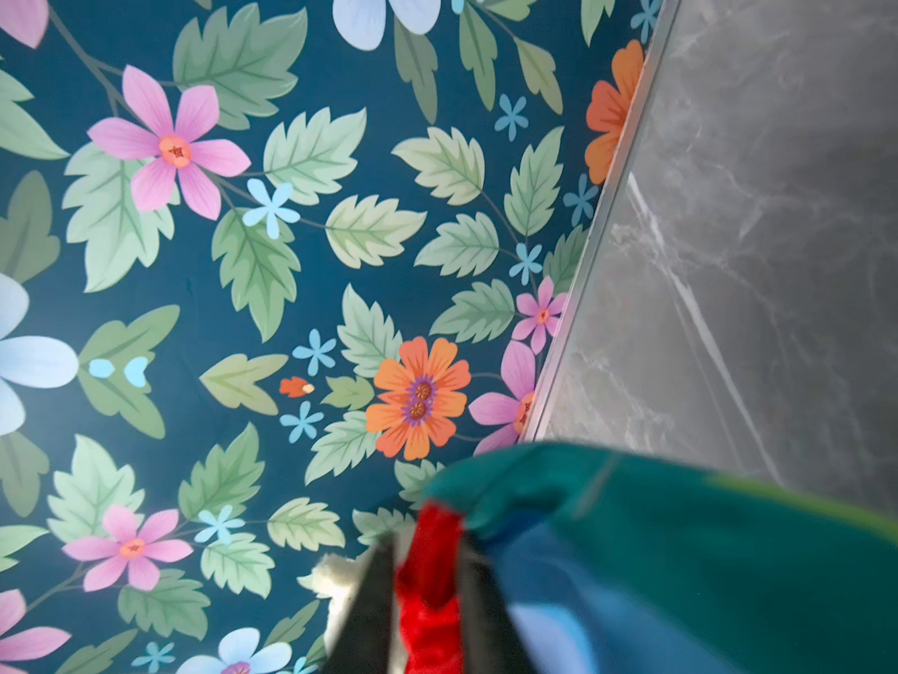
- gripper approach distance the small plush toy at column 339, row 572 (centimeters): 13
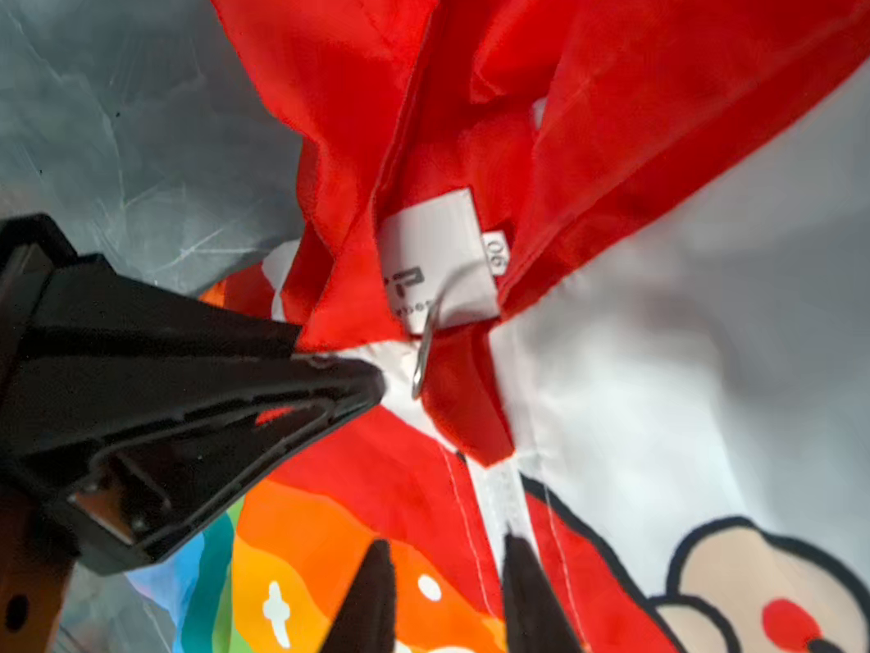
- gripper approach distance the white label at column 431, row 239 (centimeters): 6
